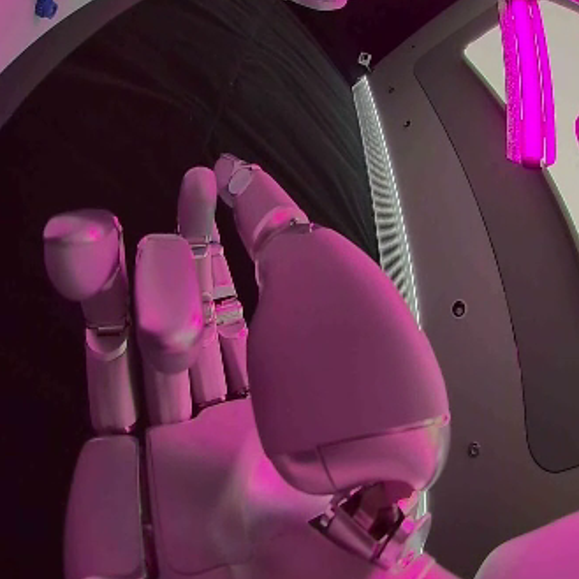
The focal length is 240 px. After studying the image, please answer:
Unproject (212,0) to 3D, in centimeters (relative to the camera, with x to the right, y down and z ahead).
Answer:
(-43.3, -137.8, 93.7)

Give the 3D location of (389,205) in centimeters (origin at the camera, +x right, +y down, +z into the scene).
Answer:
(77.3, -49.9, 168.4)

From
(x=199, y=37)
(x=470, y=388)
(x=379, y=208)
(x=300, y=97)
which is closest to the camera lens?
(x=199, y=37)

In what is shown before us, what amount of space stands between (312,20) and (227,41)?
178.5 centimetres

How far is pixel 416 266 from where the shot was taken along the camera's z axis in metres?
1.438

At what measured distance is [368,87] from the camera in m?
2.269

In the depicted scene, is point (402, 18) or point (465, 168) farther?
point (402, 18)

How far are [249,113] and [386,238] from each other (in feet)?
3.842

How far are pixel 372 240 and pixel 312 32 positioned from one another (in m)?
2.123

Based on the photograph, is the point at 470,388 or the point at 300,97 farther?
the point at 300,97

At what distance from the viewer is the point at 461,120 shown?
51.93 inches

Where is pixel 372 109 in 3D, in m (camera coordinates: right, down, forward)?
(0.900, -1.470, 2.119)

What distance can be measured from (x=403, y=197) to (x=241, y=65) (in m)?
1.329

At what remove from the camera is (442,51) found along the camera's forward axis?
1512 mm

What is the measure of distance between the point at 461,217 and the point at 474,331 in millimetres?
567

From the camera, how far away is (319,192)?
1.256 metres

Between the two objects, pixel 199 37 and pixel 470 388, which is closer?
pixel 199 37

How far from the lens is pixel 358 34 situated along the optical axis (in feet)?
6.701

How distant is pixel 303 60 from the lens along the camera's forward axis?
161.1cm

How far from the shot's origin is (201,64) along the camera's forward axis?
2.588 ft

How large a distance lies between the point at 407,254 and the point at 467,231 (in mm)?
410

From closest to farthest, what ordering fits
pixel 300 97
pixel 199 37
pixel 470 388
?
pixel 199 37, pixel 470 388, pixel 300 97

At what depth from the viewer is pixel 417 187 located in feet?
5.081
